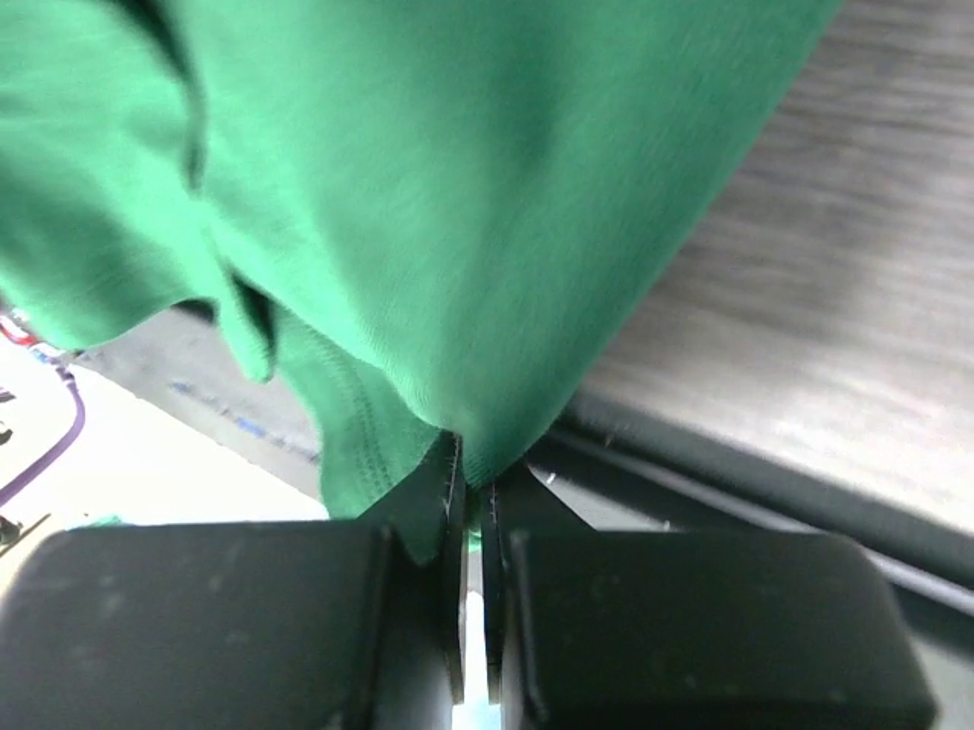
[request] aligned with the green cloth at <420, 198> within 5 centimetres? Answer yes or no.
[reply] no
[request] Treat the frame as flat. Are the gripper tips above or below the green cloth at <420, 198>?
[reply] Below.
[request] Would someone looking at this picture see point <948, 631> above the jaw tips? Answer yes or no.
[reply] No.
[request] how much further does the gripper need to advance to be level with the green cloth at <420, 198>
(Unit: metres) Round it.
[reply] 0.01 metres forward.
